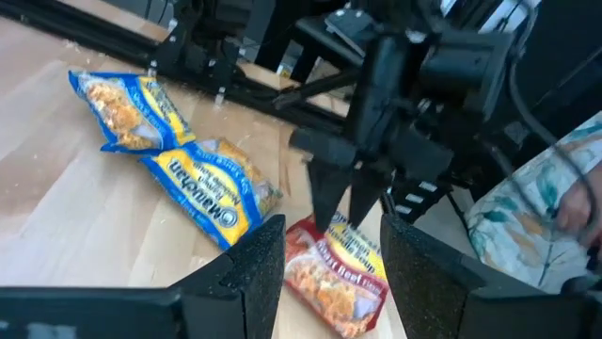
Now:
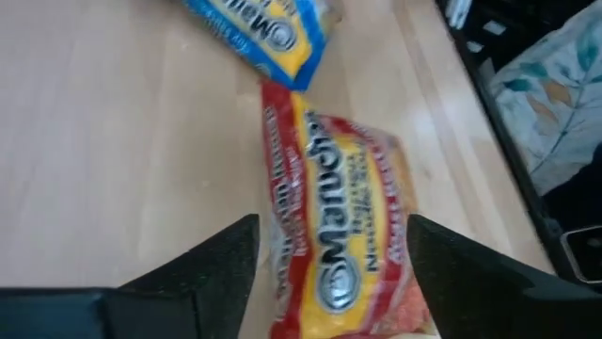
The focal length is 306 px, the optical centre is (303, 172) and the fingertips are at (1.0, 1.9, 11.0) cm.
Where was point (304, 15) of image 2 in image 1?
[246, 203]
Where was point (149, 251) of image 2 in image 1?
out of view
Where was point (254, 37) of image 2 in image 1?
[210, 217]
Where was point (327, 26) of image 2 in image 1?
[265, 206]
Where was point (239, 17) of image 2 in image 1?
[201, 205]
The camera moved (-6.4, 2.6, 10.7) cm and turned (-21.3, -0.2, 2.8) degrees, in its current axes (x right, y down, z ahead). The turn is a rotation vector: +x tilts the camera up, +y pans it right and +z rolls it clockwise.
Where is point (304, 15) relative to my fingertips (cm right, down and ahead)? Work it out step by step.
Match in image 1: (246, 203)
Lens distortion: small
Corrected for the turn = (246, 203) rotated by (21.3, 0.2, -2.8) degrees = (244, 90)
Shift in y = 90 - 15 = 75 px
Pixels from centre = 90 - 172 = -82 px
Depth = (focal length · move down - pixels from centre · move ahead) / shift = (306 · 2.6 - (-82) · 10.7) / 75 = (795.6 - (-877.4)) / 75 = 1673 / 75 = 22.3 cm
Right of the camera ≈ 0.0 cm
Down from the camera ≈ -11.6 cm
From the fingertips = (right, down, depth) - fingertips = (0.0, -11.6, 22.3) - (1.0, 1.9, 11.0) = (-1.0, -13.5, 11.3) cm
Would closing now pinch that exact spot? no
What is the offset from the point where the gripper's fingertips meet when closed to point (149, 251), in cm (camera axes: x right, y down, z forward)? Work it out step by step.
Match in image 1: out of view, so can't triangulate
Depth by eye ≈ 14.5 cm
Right of the camera = (x - centre x) · depth / focal length = (149 - 303) · 14.5 / 306 = -7.3 cm
Down from the camera = (y - centre y) · depth / focal length = (251 - 172) · 14.5 / 306 = 3.7 cm
From the fingertips = (right, down, depth) - fingertips = (-7.3, 3.7, 14.5) - (1.0, 1.9, 11.0) = (-8.3, 1.8, 3.5) cm
Would closing now pinch that exact spot? no
